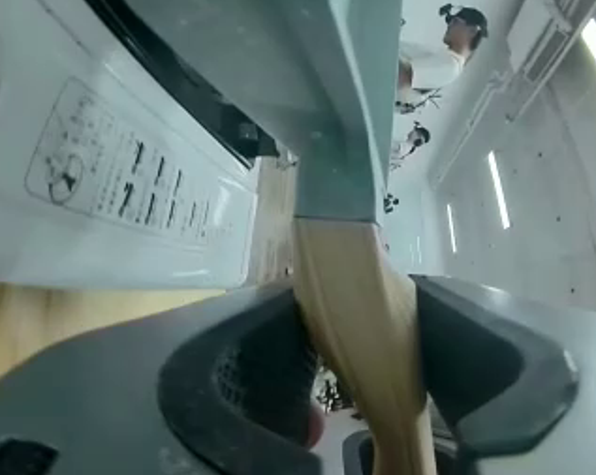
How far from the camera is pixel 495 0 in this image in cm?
195.0

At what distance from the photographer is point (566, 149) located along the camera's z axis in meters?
2.406

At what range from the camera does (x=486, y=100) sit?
3.223m

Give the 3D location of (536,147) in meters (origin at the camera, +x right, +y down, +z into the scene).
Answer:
(3.557, -1.130, 3.169)

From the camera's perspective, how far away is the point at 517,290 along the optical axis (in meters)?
4.252

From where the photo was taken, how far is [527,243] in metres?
3.853

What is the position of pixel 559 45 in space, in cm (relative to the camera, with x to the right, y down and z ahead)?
(265.5, -178.0, 164.9)

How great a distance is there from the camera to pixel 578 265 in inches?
104.99

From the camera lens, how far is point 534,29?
1765 millimetres

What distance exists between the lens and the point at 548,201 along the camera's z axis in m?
3.169

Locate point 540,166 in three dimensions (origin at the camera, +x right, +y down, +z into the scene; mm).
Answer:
(3569, -829, 3185)

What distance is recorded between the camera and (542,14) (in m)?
1.571
